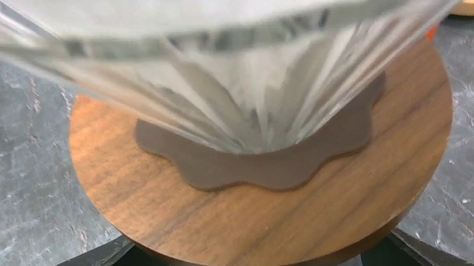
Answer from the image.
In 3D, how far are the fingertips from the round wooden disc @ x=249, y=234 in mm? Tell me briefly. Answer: Distance from the claw tips to the round wooden disc @ x=249, y=234 is estimated at 76 mm.
